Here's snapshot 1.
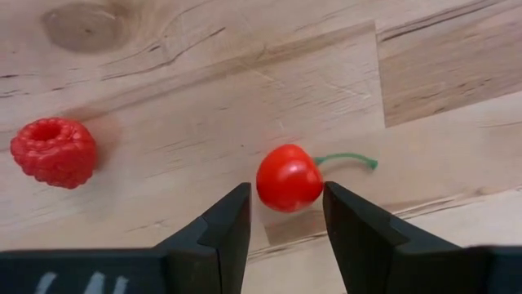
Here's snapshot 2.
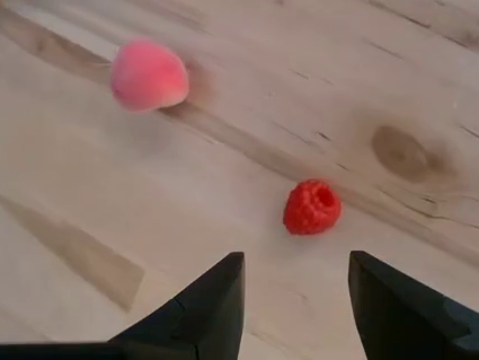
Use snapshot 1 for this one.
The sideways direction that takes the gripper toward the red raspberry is left.
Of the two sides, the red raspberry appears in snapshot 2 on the right.
